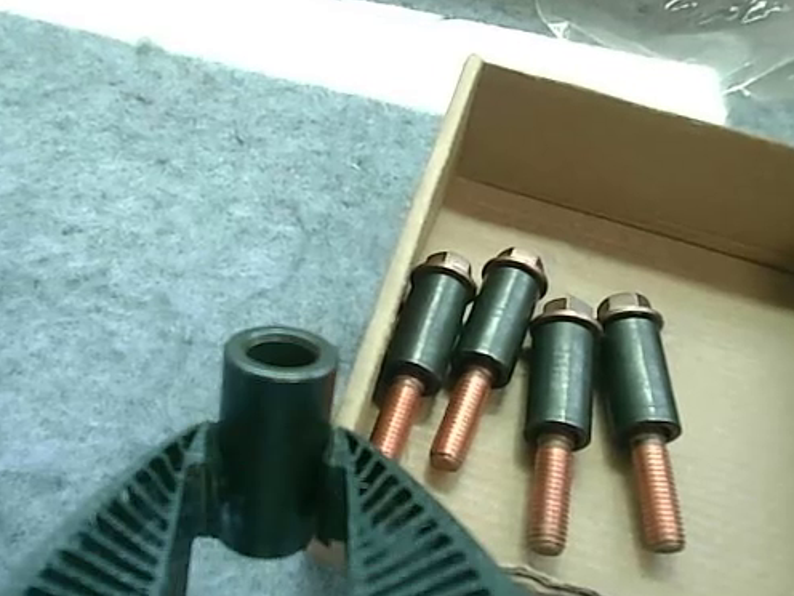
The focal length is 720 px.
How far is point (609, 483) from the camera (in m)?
0.203
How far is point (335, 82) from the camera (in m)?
0.295
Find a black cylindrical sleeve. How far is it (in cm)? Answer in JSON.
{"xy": [277, 406], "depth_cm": 11.3}
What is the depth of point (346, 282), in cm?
23.6
